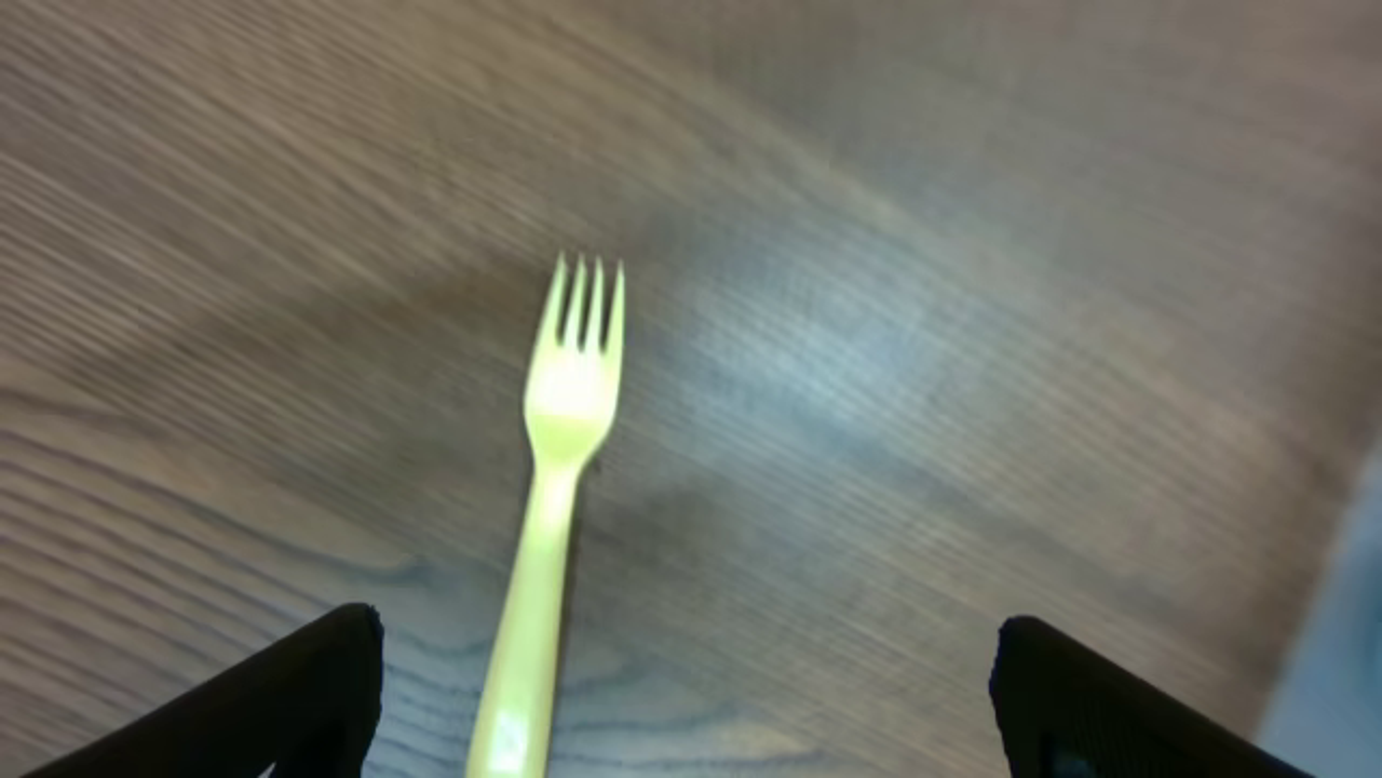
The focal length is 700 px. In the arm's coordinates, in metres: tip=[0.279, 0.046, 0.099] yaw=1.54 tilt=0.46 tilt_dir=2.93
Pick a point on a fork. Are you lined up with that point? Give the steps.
Fork: at (573, 370)
Going straight down, the gripper lands at: (657, 504)
Gap right in the image ~ -0.024 m
Gap up in the image ~ 0.039 m
Image right, in the arm's axes = (cos(yaw), sin(yaw)) = (cos(1.54), sin(1.54)) = (0.031, 1.000)
Image up, in the arm's axes = (-sin(yaw), cos(yaw)) = (-1.000, 0.031)
Move = gap right * image right + gap up * image up = -0.024 * (0.031, 1.000) + 0.039 * (-1.000, 0.031) = (-0.040, -0.023) m
New position = tip + move = (0.279, 0.046) + (-0.040, -0.023) = (0.239, 0.023) m
Distance to move = sqrt((-0.040)**2 + (-0.023)**2) = 0.046 m
Lined up (within 0.02 m)? 0.046 >= 0.02, so no
